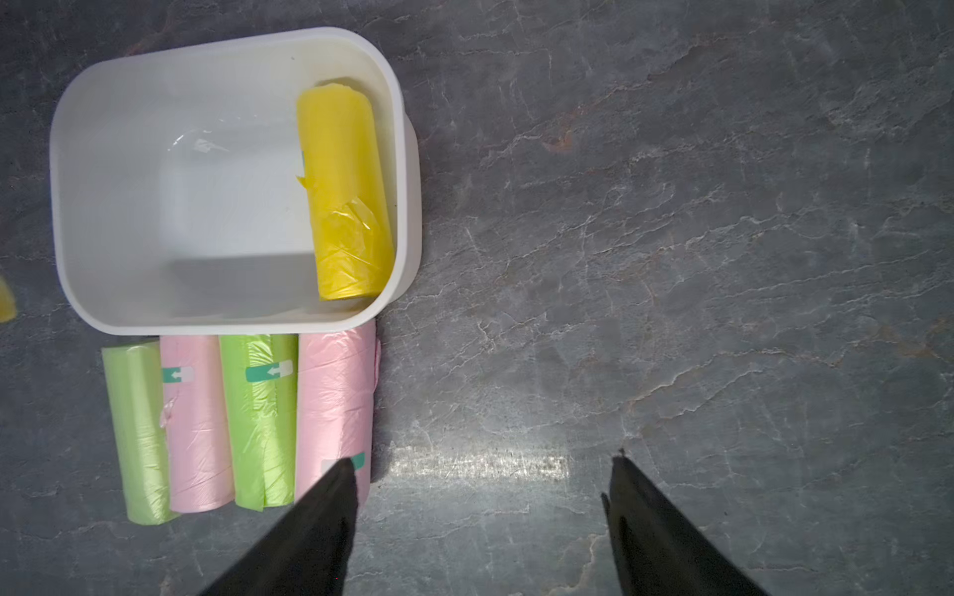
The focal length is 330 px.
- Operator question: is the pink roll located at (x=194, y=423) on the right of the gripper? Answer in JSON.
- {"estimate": false}
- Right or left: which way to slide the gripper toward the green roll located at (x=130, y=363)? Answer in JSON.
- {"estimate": "left"}
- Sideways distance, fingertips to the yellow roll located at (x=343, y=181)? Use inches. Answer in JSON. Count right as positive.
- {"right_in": -3.4}
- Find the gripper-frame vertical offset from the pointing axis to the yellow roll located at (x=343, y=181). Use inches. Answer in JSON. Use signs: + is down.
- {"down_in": -2.0}
